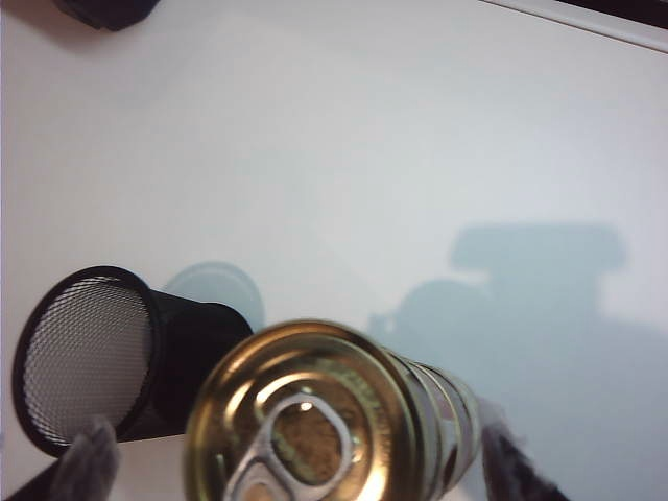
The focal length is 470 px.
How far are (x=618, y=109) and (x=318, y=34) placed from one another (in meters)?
0.220

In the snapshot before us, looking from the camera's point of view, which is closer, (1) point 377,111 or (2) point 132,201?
(1) point 377,111

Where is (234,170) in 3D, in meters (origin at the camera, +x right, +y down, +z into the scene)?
(-0.081, -0.060, 0.363)

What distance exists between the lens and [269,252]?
0.331m

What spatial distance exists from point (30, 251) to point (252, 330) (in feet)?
0.775

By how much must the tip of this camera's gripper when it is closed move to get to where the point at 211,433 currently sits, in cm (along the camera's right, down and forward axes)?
(-2.1, 0.6, 1.7)

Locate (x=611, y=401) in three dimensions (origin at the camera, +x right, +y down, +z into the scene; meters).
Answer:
(0.136, 0.076, 0.238)

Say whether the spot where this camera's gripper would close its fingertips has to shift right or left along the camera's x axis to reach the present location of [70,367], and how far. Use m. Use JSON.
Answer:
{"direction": "left", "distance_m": 0.138}

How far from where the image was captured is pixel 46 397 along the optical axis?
246 mm

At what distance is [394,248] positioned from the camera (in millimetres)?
301

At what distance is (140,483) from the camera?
313 millimetres

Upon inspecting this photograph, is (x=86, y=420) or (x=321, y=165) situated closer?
(x=86, y=420)

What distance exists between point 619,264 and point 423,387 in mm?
182

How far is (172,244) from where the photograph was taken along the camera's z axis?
0.362 m

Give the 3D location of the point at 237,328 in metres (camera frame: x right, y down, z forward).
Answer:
(-0.066, 0.051, 0.304)

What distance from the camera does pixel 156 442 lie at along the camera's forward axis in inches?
12.51

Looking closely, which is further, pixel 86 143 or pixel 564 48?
pixel 86 143

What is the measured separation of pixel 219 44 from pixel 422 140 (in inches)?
8.24

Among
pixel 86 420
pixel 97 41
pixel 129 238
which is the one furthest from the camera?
pixel 97 41

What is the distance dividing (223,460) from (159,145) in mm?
341

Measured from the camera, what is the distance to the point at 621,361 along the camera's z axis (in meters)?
0.242

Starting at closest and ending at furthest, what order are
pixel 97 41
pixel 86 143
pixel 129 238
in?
pixel 129 238 < pixel 86 143 < pixel 97 41

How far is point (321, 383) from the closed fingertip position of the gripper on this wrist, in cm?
1.5

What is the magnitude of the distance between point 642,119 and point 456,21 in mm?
139

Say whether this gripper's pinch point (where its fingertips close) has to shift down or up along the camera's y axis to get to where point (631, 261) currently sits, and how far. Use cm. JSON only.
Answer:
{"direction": "up", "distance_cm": 3.1}

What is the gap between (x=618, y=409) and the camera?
0.236 meters

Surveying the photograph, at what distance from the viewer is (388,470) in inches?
3.97
